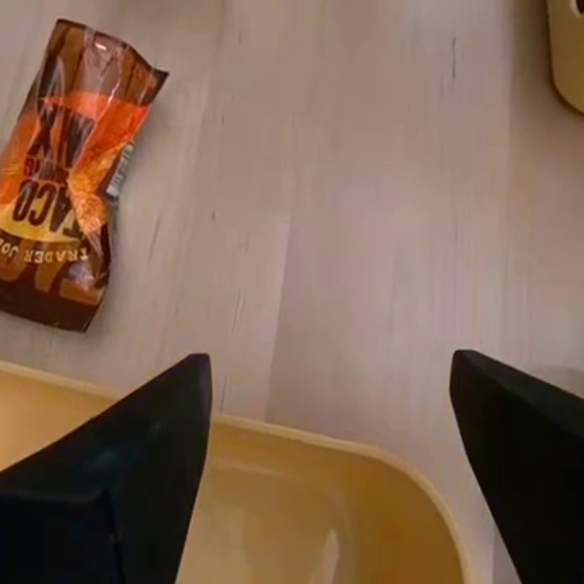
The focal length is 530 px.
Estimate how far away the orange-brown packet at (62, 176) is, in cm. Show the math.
Physical size ≈ 12.0 cm
Edges: (19, 315), (107, 35)
Apparent size = sqrt((107 - 19)^2 + (315 - 35)^2) = 294 px
Distance = focal length * physical size / apparent size = 530 * 12.0 / 294 = 21.6 cm
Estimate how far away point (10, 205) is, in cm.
22.0
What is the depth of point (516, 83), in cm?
24.6
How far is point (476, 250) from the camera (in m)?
0.229
